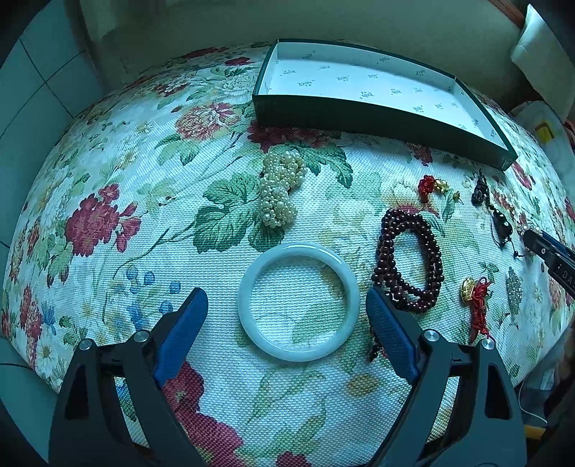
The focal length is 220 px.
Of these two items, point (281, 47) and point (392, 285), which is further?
point (281, 47)

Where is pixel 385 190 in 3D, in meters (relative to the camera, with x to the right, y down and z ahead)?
(0.076, -0.032, 0.159)

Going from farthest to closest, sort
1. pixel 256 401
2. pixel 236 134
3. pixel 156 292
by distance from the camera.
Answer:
pixel 236 134 > pixel 156 292 > pixel 256 401

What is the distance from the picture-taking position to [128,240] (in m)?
0.140

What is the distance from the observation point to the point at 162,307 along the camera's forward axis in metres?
0.120

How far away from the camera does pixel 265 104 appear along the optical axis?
16.4 centimetres

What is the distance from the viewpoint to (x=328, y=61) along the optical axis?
0.267 meters

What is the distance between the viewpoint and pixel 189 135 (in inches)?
7.41

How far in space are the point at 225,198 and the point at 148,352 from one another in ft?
0.381

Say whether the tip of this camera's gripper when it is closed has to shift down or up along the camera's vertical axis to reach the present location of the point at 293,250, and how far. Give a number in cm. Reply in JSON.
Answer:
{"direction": "up", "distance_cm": 2.4}

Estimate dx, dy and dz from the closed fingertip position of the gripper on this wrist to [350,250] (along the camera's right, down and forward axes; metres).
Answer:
(0.041, -0.023, 0.007)

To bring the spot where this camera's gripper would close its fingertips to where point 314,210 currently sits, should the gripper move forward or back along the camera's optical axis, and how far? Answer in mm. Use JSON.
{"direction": "forward", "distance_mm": 20}

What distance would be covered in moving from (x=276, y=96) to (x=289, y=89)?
3.35 inches

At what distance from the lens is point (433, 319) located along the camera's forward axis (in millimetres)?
116

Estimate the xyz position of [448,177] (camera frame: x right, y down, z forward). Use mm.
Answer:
(156, -53, 168)

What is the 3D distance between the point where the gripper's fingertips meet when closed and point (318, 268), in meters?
0.023

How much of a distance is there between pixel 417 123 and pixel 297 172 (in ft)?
0.416

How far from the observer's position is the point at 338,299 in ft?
0.408

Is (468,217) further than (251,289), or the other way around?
(468,217)

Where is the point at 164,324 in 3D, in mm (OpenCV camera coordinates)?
(-53, 40, 78)

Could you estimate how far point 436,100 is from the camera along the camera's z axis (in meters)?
0.236

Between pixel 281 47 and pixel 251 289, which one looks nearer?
pixel 251 289

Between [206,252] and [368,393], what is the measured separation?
0.135 meters

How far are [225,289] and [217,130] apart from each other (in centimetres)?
14.9

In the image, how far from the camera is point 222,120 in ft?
0.644

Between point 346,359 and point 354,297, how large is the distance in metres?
0.037

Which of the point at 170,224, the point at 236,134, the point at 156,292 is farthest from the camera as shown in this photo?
the point at 236,134
